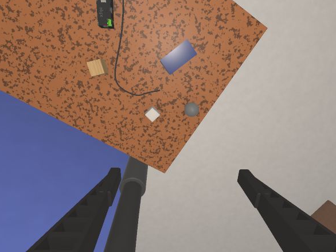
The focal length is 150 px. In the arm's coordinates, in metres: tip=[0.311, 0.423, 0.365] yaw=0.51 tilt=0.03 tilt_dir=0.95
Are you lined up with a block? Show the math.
Block: pixel (178, 57)
Where the gripper would land: (164, 101)
Error right in the image ≈ 0.032 m
Error up in the image ≈ 0.122 m
Image right, in the arm's axes = (cos(yaw), sin(yaw)) = (cos(0.51), sin(0.51)) = (0.873, 0.488)
Image up, in the arm's axes = (-sin(yaw), cos(yaw)) = (-0.488, 0.873)
Move = error right * image right + error up * image up = 0.032 * (0.873, 0.488) + 0.122 * (-0.488, 0.873) = (-0.032, 0.122) m
New position = tip + move = (0.311, 0.423) + (-0.032, 0.122) = (0.279, 0.545) m
Distance to move = sqrt((-0.032)^2 + 0.122^2) = 0.126 m
Lined up (within 0.02 m)? 0.126 >= 0.02, so no
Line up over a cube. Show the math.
Cube: pixel (152, 114)
Where the gripper would land: (164, 101)
Error right in the image ≈ -0.033 m
Error up in the image ≈ -0.031 m
Image right, in the arm's axes = (cos(yaw), sin(yaw)) = (cos(0.51), sin(0.51)) = (0.873, 0.488)
Image up, in the arm's axes = (-sin(yaw), cos(yaw)) = (-0.488, 0.873)
Move = error right * image right + error up * image up = -0.033 * (0.873, 0.488) + (-0.031) * (-0.488, 0.873) = (-0.014, -0.043) m
New position = tip + move = (0.311, 0.423) + (-0.014, -0.043) = (0.297, 0.380) m
Distance to move = sqrt((-0.014)^2 + (-0.043)^2) = 0.045 m
Lined up before the move (within 0.02 m)? 0.045 >= 0.02, so no
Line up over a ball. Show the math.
Ball: pixel (191, 109)
Where the gripper would land: (164, 101)
Error right in the image ≈ 0.075 m
Error up in the image ≈ -0.015 m
Image right, in the arm's axes = (cos(yaw), sin(yaw)) = (cos(0.51), sin(0.51)) = (0.873, 0.488)
Image up, in the arm's axes = (-sin(yaw), cos(yaw)) = (-0.488, 0.873)
Move = error right * image right + error up * image up = 0.075 * (0.873, 0.488) + (-0.015) * (-0.488, 0.873) = (0.073, 0.024) m
New position = tip + move = (0.311, 0.423) + (0.073, 0.024) = (0.384, 0.447) m
Distance to move = sqrt(0.073^2 + 0.024^2) = 0.077 m
Lined up before the move (within 0.02 m)? 0.077 >= 0.02, so no
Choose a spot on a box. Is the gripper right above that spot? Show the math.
Box: pixel (105, 9)
Where the gripper would land: (164, 101)
Error right in the image ≈ -0.148 m
Error up in the image ≈ 0.228 m
Image right, in the arm's axes = (cos(yaw), sin(yaw)) = (cos(0.51), sin(0.51)) = (0.873, 0.488)
Image up, in the arm's axes = (-sin(yaw), cos(yaw)) = (-0.488, 0.873)
Move = error right * image right + error up * image up = -0.148 * (0.873, 0.488) + 0.228 * (-0.488, 0.873) = (-0.240, 0.127) m
New position = tip + move = (0.311, 0.423) + (-0.240, 0.127) = (0.071, 0.550) m
Distance to move = sqrt((-0.240)^2 + 0.127^2) = 0.272 m
Lined up (within 0.02 m)? 0.272 >= 0.02, so no
